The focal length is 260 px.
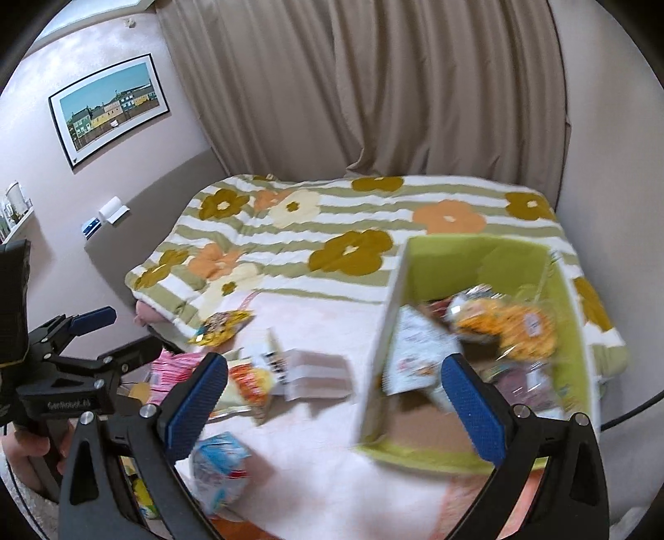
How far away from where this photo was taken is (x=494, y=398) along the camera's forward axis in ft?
0.23

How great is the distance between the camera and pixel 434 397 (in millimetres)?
292

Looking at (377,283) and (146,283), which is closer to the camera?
(377,283)

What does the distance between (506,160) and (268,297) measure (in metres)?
1.35

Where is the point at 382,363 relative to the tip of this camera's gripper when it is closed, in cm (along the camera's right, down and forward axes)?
(5.5, 5.4, 14.5)

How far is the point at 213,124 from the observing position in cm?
138.5

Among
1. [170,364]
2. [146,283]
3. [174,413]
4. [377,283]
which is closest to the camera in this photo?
[174,413]

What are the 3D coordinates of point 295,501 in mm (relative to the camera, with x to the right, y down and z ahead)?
(-49, 291, 245)

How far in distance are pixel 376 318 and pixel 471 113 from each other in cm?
118.1

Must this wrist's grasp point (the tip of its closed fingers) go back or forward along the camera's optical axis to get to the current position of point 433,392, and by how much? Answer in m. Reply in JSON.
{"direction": "forward", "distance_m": 0.159}

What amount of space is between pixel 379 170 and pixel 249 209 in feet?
2.50

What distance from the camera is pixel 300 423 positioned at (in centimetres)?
33.4

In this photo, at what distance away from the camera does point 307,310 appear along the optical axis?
0.49m

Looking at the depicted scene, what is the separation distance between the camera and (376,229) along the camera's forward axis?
3.102 feet

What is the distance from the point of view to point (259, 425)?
342mm

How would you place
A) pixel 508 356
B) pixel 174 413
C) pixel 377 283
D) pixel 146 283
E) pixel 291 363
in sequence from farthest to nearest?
pixel 146 283
pixel 377 283
pixel 291 363
pixel 508 356
pixel 174 413

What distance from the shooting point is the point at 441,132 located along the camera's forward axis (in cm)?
104.7

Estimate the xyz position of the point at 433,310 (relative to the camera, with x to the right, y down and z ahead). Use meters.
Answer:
(0.156, 0.041, 0.370)

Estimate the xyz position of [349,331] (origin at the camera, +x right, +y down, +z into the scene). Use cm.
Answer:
(3.0, 8.3, 43.5)

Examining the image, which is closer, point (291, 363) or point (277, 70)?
point (291, 363)

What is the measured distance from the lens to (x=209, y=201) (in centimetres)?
132.2

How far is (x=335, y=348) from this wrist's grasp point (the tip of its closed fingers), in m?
0.30

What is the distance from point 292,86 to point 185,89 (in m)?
0.81

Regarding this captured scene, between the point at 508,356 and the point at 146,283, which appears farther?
the point at 146,283

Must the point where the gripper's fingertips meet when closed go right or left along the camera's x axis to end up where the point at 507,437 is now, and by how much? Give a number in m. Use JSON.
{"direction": "right", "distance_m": 0.053}

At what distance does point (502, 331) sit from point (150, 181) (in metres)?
1.71

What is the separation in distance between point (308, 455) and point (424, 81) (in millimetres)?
1462
